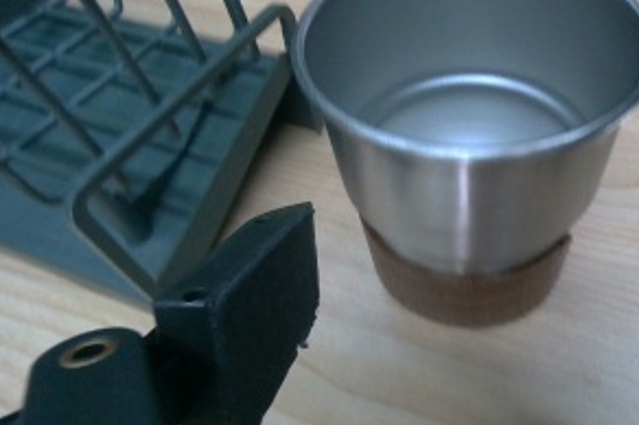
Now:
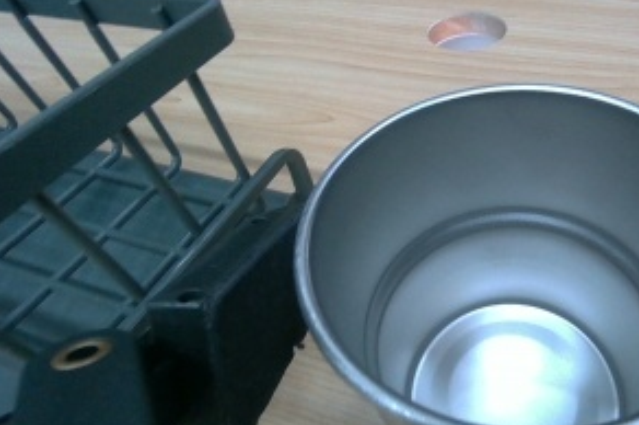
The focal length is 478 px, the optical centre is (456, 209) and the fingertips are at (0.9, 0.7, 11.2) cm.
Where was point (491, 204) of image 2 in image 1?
[457, 66]
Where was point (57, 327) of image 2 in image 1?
[60, 154]
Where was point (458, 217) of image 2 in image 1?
[430, 75]
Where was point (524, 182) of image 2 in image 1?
[485, 37]
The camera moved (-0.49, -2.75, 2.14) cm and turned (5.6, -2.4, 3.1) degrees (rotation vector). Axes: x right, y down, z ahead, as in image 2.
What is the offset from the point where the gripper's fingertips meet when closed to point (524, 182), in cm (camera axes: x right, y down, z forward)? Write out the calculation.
Match in image 1: (485, 37)
Lens distortion: small
Without the rotation = (485, 37) rotated by (-5.6, 2.4, -3.1) degrees = (496, 86)
Disparity in y = 86 - 182 = -96 px
Pixels from centre = 86 - 209 = -123 px
Depth = (focal length * move down - pixels from centre * move ahead) / disparity = (478 * (-2.75) - (-123) * 2.14) / (-96) = (-1314.5 - (-263.22)) / (-96) = -1051.28 / (-96) = 11.0 cm
Right of the camera = (x - centre x) * depth / focal length = (524 - 456) * 11.0 / 478 = 1.6 cm
Down from the camera = (y - centre y) * depth / focal length = (182 - 209) * 11.0 / 478 = -0.6 cm
From the fingertips = (right, down, depth) - fingertips = (1.6, -0.6, 11.0) - (0.9, 0.7, 11.2) = (0.7, -1.3, -0.2) cm
Between the fingers? maybe
